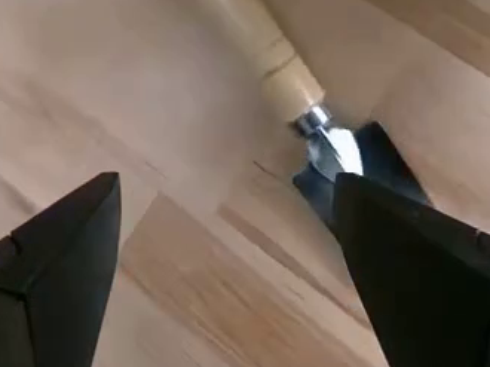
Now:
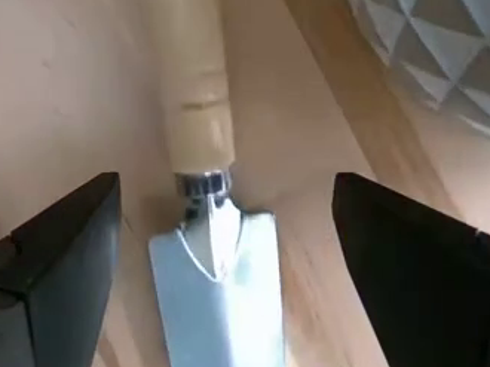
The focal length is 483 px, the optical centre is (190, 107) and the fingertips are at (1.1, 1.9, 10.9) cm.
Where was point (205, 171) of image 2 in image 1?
[304, 113]
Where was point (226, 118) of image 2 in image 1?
[301, 67]
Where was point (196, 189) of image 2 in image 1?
[306, 128]
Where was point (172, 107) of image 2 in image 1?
[260, 77]
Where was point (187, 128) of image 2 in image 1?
[277, 88]
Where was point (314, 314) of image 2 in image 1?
[456, 184]
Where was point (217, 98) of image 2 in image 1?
[287, 58]
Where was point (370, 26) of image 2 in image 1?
out of view
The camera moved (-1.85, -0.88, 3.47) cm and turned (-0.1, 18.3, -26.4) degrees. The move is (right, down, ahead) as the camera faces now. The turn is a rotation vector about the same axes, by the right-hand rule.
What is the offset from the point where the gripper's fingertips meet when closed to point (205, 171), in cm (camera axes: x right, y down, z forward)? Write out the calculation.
Same point in image 1: (304, 113)
Lens distortion: small
Corrected for the turn = (304, 113) rotated by (0.1, -18.3, 26.4) degrees = (139, 126)
Disparity in x = 139 - 205 = -66 px
Pixels from centre = 139 - 190 = -51 px
Depth = (focal length · move right - pixels from centre · move ahead) / disparity = (483 · (-1.85) - (-51) · 3.47) / (-66) = (-893.55 - (-176.97)) / (-66) = -716.58 / (-66) = 10.9 cm
Right of the camera = (x - centre x) · depth / focal length = (205 - 190) · 10.9 / 483 = 0.3 cm
Down from the camera = (y - centre y) · depth / focal length = (171 - 107) · 10.9 / 483 = 1.4 cm
Offset = (right, down, depth) - fingertips = (0.3, 1.4, 10.9) - (1.1, 1.9, 10.9) = (-0.8, -0.5, 0.0) cm
Between the fingers? yes
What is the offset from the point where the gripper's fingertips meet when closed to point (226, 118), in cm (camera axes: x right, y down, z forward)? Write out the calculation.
Same point in image 1: (301, 67)
Lens distortion: small
Corrected for the turn = (301, 67) rotated by (0.1, -18.3, 26.4) degrees = (156, 85)
Disparity in x = 156 - 226 = -70 px
Pixels from centre = 156 - 190 = -34 px
Depth = (focal length · move right - pixels from centre · move ahead) / disparity = (483 · (-1.85) - (-34) · 3.47) / (-70) = (-893.55 - (-117.98)) / (-70) = -775.57 / (-70) = 11.1 cm
Right of the camera = (x - centre x) · depth / focal length = (226 - 190) · 11.1 / 483 = 0.8 cm
Down from the camera = (y - centre y) · depth / focal length = (118 - 107) · 11.1 / 483 = 0.3 cm
Offset = (right, down, depth) - fingertips = (0.8, 0.3, 11.1) - (1.1, 1.9, 10.9) = (-0.3, -1.6, 0.2) cm
Between the fingers? maybe
